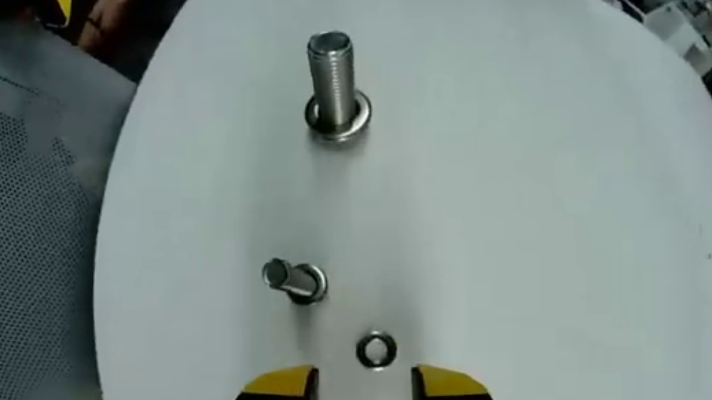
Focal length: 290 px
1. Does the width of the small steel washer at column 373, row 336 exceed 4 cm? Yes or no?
no
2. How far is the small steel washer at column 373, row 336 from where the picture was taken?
136 mm
